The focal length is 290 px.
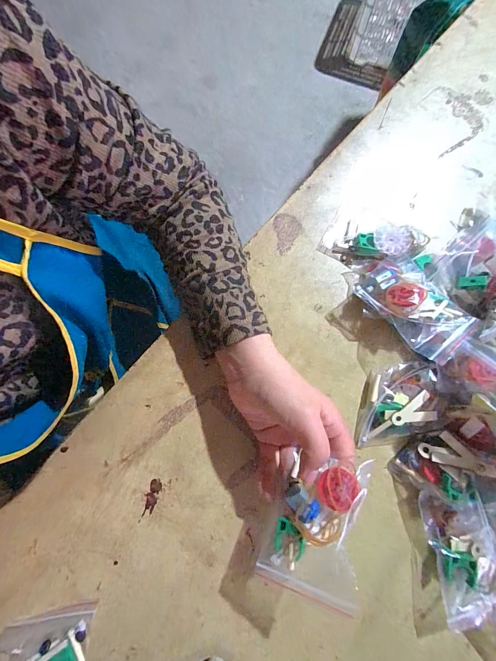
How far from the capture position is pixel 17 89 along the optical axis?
159 millimetres

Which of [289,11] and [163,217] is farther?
[289,11]

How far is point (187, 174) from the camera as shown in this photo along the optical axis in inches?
11.07

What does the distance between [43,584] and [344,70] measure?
1807 millimetres

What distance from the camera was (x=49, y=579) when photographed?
0.28m

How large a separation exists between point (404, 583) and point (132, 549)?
273 mm

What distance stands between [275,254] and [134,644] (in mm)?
421

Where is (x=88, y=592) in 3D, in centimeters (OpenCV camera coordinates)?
(-15.4, 25.4, 28.2)

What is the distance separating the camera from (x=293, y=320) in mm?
337

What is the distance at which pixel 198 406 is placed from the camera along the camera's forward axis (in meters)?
0.32

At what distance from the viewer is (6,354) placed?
0.733ft

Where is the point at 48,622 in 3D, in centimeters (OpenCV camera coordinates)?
(-18.7, 27.4, 27.3)

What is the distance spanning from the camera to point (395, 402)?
29.9cm

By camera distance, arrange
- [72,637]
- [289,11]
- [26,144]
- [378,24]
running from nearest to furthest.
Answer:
[26,144]
[72,637]
[378,24]
[289,11]

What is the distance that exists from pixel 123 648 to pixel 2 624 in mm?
118

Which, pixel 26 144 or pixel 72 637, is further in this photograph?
pixel 72 637

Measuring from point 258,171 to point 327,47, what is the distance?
712 millimetres

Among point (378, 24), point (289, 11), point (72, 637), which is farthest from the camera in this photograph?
point (289, 11)

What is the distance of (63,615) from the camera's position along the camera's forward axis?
10.79 inches

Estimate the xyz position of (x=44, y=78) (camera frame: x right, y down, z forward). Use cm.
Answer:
(-11.5, -14.2, 16.4)

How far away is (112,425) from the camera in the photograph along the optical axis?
313mm

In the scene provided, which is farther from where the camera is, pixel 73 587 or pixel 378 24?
pixel 378 24

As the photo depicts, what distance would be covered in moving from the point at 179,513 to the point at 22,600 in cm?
16.5
